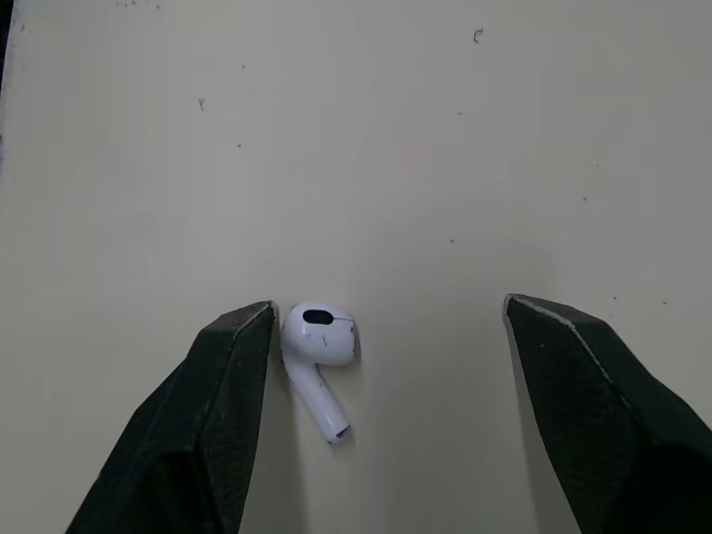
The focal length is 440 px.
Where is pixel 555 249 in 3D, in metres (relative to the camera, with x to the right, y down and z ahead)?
(0.050, -0.005, 0.109)

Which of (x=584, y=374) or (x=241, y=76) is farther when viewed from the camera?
(x=241, y=76)

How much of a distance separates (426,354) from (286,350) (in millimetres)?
33

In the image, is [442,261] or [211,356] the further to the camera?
[442,261]

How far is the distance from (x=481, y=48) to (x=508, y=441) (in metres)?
0.102

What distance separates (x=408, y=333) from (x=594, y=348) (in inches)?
1.69

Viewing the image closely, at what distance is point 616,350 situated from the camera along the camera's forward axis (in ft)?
0.233

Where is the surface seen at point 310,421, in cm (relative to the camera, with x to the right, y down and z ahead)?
(-1.1, 3.5, 10.0)

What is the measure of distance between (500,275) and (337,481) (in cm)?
6.2

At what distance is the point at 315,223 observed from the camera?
10.8cm

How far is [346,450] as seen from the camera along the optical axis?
9.9 centimetres

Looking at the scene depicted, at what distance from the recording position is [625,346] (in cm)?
7.3

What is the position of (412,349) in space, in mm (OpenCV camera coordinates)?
(13, 19, 103)

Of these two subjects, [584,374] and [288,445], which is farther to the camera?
[288,445]

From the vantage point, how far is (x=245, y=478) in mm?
77

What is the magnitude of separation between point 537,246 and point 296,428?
0.074 metres

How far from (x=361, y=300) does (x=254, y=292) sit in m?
0.026

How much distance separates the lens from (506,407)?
101 mm

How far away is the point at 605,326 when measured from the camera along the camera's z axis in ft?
0.252

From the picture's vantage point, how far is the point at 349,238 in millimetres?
108

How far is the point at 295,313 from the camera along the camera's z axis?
9.8 centimetres
